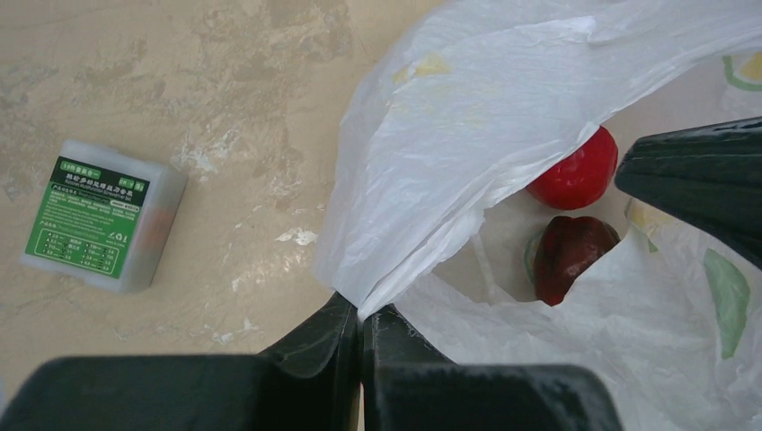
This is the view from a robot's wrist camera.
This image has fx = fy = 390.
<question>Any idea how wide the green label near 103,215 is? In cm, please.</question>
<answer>7.4 cm</answer>
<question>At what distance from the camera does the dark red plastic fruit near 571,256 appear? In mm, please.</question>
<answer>292 mm</answer>
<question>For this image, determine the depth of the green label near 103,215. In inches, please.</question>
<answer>11.8 in</answer>
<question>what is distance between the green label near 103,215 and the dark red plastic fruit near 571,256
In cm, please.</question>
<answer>36.3 cm</answer>
